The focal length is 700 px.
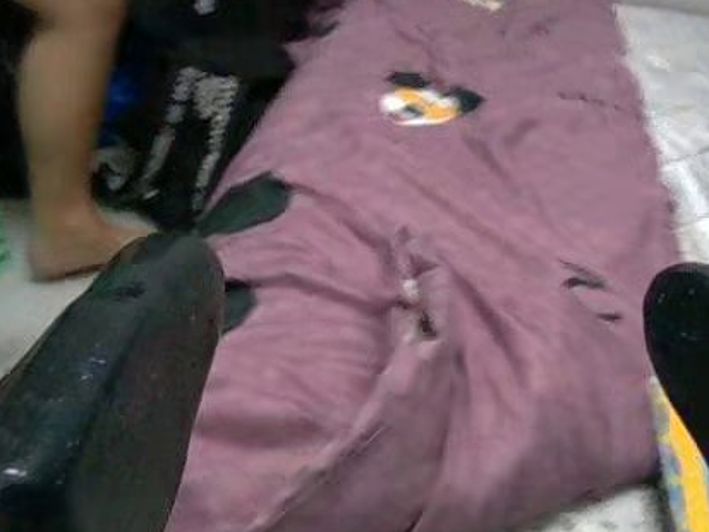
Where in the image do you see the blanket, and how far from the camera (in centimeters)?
(447, 220), 56.3 centimeters

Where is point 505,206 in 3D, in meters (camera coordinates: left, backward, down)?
(-0.130, -0.591, -0.051)

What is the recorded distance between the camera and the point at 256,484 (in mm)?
299

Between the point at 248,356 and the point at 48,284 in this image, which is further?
the point at 48,284

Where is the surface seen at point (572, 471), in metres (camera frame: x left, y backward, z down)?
(-0.111, -0.351, 0.104)

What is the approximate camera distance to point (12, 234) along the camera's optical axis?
111.7 centimetres

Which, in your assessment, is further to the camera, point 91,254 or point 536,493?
point 91,254

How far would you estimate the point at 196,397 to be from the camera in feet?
0.315

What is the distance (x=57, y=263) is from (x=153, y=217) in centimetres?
18.9

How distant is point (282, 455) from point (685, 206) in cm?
52.0

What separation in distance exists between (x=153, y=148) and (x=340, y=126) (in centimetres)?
54.7

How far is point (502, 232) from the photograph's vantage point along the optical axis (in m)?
0.552

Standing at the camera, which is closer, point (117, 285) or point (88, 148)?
point (117, 285)

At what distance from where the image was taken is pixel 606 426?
371 mm

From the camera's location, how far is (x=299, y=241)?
1.701ft

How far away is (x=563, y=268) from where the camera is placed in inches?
19.84

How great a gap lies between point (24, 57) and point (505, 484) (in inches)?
34.06

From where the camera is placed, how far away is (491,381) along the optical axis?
356 millimetres
